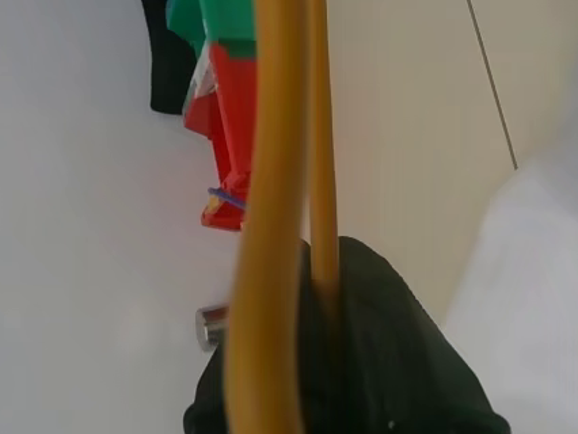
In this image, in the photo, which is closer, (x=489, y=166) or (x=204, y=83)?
(x=489, y=166)

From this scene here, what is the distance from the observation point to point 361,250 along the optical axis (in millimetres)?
79

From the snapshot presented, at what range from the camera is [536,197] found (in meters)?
0.241

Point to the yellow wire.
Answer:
[269, 214]

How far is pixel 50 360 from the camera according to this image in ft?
1.715

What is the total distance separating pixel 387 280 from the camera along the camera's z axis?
2.90 inches

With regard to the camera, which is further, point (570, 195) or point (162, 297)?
point (162, 297)

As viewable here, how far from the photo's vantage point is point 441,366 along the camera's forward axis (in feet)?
0.216

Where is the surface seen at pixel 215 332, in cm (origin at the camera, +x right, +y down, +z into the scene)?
(-7.6, 11.8, 54.4)

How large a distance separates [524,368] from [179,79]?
1.620ft

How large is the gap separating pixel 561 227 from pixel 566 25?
3.29 inches

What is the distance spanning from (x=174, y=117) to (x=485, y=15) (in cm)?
43.2

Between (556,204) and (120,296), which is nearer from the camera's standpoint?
(556,204)

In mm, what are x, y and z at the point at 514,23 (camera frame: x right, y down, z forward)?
(103, -88, 245)

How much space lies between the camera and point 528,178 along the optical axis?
24.4 cm

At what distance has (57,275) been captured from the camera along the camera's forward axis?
54.8 centimetres

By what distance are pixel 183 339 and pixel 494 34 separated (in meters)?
0.436

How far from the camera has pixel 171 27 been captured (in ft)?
1.967
